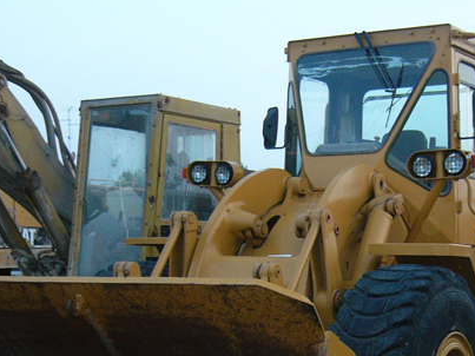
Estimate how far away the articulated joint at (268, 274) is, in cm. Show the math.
Opposite edges: (252, 273), (285, 283)
Physical size: about 20.1 cm
Apparent size = sqrt((285 - 252)^2 + (283 - 273)^2) = 34 px
Focal length: about 1020 px
Distance from the camera = focal length * physical size / apparent size = 1020 * 20.1 / 34 = 603.0 cm
